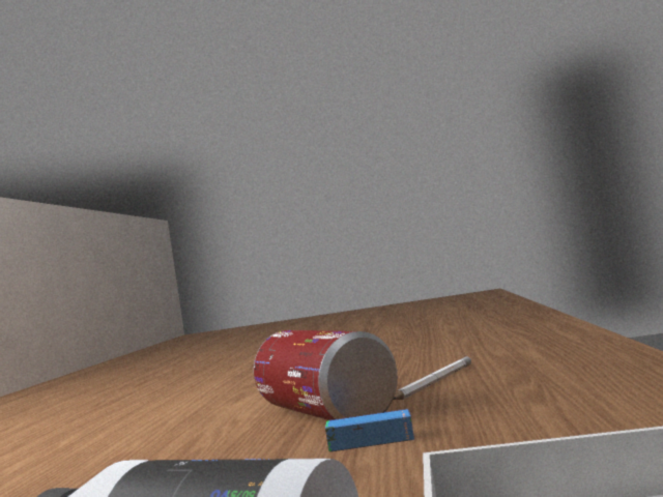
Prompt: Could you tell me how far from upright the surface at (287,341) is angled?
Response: 60 deg

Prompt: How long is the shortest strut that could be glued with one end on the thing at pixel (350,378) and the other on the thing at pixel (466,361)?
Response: 21 mm

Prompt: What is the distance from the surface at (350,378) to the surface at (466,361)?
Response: 193 mm

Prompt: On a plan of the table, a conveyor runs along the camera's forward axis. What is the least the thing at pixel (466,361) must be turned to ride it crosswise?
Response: 52 deg

